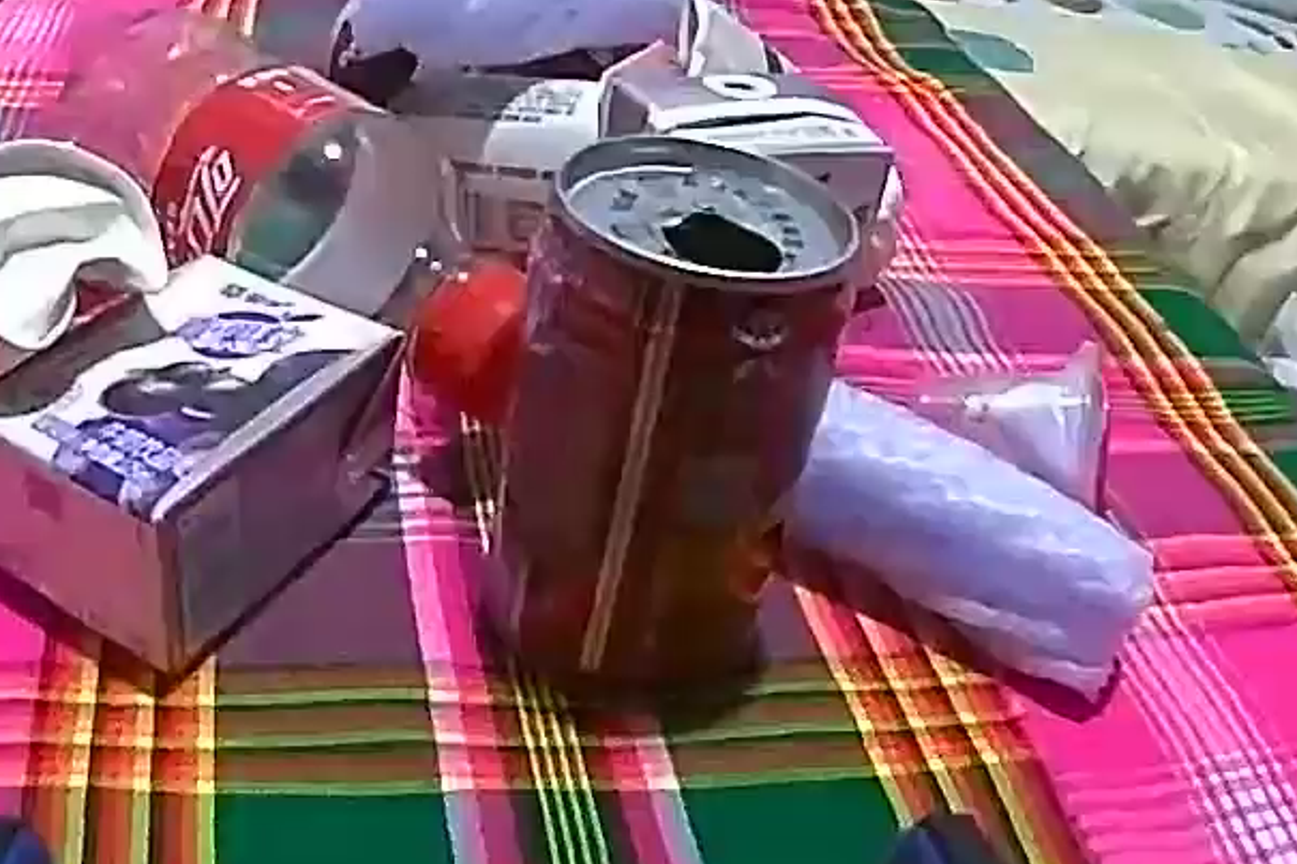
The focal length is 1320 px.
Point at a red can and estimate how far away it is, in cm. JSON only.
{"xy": [693, 277], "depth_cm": 18.0}
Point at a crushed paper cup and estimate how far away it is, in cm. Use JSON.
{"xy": [26, 230], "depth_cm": 22.1}
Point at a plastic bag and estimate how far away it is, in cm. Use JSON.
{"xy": [895, 489], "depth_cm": 23.8}
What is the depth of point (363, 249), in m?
0.26
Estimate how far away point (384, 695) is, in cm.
22.4
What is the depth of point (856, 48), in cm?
51.7
